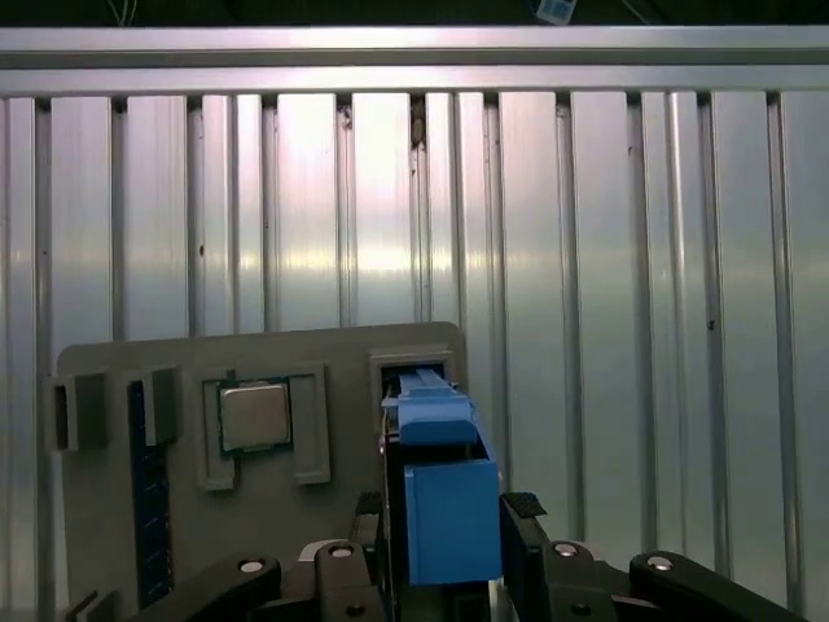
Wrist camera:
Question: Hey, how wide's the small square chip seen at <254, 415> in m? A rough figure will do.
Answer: 0.03

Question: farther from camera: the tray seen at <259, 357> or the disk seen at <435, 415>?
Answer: tray

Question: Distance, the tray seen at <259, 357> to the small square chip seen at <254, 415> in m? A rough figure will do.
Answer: 0.03

